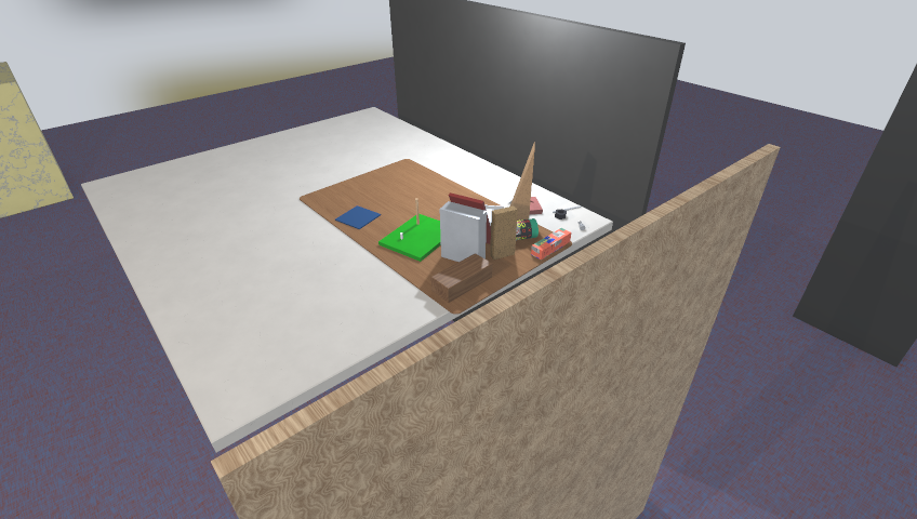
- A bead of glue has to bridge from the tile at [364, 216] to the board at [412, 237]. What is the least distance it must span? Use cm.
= 8.2
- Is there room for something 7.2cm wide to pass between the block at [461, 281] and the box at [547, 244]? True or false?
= True.
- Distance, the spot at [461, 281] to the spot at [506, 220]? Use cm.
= 17.1
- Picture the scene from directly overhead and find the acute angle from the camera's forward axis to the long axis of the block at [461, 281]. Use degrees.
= 48
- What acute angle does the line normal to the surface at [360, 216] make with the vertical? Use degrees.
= 0
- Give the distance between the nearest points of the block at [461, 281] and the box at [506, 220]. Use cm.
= 4.6
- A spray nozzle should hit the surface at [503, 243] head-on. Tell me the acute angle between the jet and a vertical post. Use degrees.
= 90
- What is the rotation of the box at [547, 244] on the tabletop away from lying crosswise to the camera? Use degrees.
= 43
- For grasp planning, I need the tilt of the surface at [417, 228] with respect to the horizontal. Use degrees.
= 1
